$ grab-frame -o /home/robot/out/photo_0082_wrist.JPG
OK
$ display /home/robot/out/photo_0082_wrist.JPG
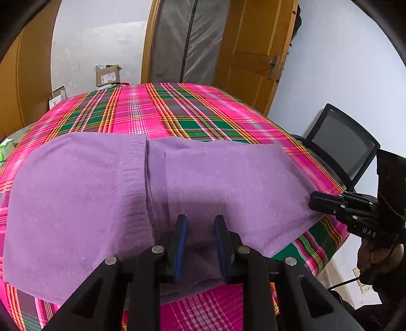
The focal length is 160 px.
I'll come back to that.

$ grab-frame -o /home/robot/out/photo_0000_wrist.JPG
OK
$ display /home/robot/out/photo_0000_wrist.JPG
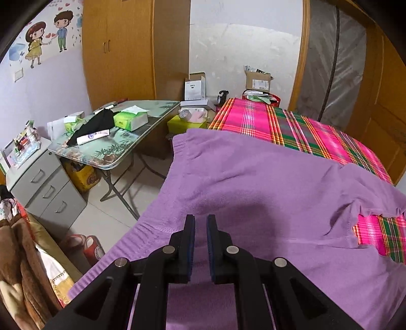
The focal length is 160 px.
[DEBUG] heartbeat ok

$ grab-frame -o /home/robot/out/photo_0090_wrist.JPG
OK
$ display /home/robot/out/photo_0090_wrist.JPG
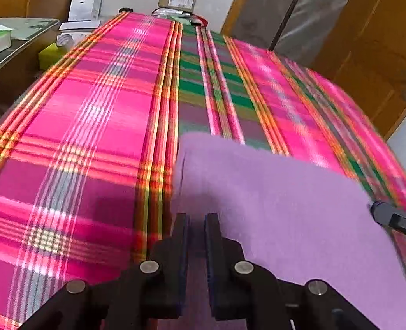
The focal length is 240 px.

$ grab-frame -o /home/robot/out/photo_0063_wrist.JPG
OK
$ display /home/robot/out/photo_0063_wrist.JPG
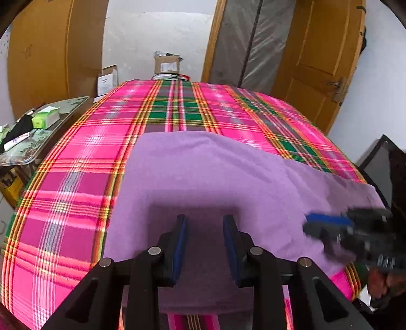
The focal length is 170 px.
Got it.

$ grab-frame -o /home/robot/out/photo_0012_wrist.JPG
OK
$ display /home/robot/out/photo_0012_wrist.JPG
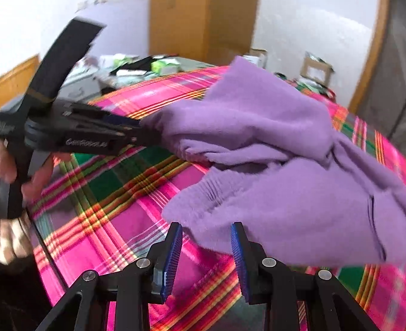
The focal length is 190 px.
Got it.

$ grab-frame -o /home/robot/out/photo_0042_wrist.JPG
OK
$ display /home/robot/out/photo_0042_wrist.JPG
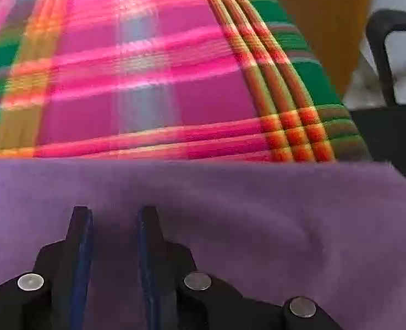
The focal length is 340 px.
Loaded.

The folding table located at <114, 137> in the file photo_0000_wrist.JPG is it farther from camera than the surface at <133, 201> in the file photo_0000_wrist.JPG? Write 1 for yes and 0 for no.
0
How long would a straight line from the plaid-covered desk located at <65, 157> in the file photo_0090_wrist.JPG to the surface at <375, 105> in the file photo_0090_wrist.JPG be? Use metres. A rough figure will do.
1.33
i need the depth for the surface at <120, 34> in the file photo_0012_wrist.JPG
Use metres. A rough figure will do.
1.30
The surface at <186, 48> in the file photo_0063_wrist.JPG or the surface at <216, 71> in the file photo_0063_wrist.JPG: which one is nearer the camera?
surface at <186, 48> in the file photo_0063_wrist.JPG
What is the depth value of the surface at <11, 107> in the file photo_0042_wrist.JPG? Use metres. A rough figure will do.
0.18
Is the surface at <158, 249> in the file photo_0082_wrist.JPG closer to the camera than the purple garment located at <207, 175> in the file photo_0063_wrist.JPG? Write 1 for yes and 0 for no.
1
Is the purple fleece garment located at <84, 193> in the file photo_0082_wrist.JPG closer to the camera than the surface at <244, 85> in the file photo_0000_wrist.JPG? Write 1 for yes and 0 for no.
1
